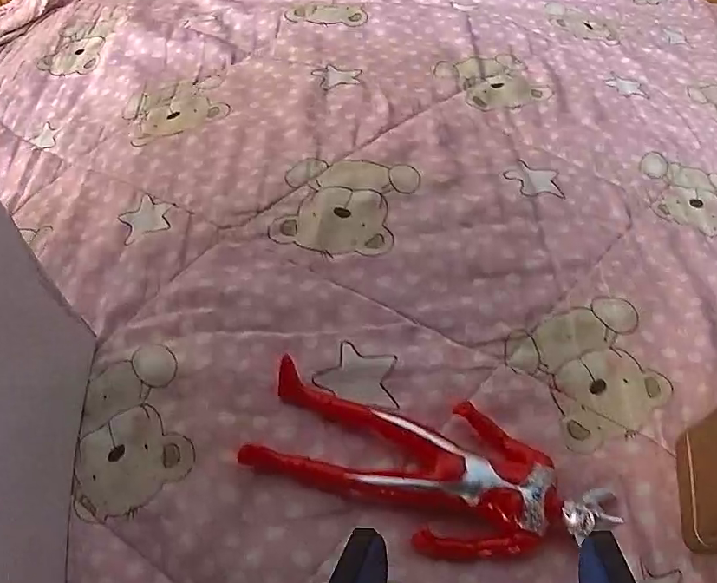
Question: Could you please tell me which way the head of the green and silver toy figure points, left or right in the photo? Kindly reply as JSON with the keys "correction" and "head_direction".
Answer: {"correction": "The toy figure is red and silver, not green and silver.", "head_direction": "right"}

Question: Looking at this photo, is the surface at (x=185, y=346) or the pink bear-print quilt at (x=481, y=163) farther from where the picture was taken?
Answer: pink bear-print quilt at (x=481, y=163)

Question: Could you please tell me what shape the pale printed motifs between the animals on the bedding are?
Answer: Five-pointed stars

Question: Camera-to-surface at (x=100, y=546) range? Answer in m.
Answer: 0.150

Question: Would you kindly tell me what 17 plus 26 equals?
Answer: It equals 43

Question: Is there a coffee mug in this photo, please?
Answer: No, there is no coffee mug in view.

